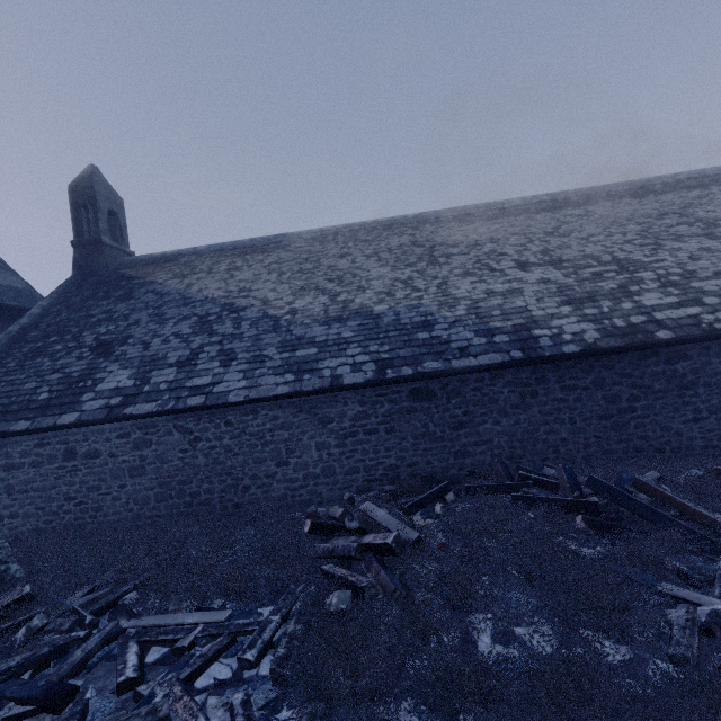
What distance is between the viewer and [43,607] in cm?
516

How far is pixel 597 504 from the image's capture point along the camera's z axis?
557 cm

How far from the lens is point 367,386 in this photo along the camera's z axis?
26.5ft

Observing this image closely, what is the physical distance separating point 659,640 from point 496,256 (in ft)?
33.0

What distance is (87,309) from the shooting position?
40.1 ft

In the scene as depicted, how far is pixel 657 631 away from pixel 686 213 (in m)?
14.0

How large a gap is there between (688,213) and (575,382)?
30.5ft

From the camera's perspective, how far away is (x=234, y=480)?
328 inches

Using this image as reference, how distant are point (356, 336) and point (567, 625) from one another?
6.84 metres

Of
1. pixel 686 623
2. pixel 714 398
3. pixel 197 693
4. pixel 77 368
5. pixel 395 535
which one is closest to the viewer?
pixel 686 623

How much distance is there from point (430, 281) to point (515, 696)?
9.35 meters

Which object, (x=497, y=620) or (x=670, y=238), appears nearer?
(x=497, y=620)

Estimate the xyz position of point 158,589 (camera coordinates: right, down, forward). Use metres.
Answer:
(-3.12, 3.54, 5.57)

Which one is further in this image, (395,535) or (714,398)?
(714,398)

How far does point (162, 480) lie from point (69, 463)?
2.29 meters

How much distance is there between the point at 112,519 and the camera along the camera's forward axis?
27.7 feet

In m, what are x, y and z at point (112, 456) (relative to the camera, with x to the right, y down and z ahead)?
(-5.82, 2.26, 8.45)

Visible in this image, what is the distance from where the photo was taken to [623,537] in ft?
16.5

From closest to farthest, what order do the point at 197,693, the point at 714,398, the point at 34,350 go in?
1. the point at 197,693
2. the point at 714,398
3. the point at 34,350

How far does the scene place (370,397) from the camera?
822 cm

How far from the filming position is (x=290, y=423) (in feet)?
27.2

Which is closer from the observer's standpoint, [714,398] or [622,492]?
[622,492]

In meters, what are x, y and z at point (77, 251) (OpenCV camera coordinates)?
(-11.30, -4.34, 14.38)
